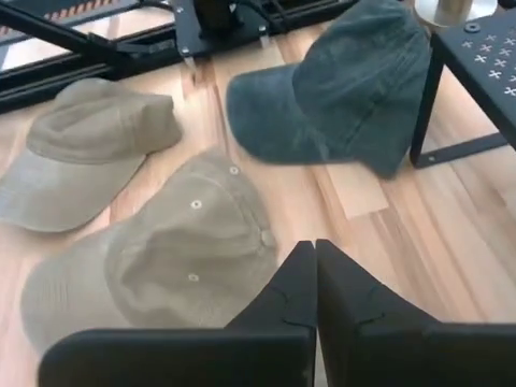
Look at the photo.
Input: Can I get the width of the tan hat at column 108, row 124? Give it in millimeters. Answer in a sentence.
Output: In reality, the tan hat at column 108, row 124 is 112 mm wide.
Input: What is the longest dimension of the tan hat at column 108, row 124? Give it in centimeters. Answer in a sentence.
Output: In the real world, the longest dimension of the tan hat at column 108, row 124 is about 18 cm.
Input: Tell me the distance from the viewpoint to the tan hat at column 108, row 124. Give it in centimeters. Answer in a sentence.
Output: The distance between the lens and the tan hat at column 108, row 124 is 36 cm.
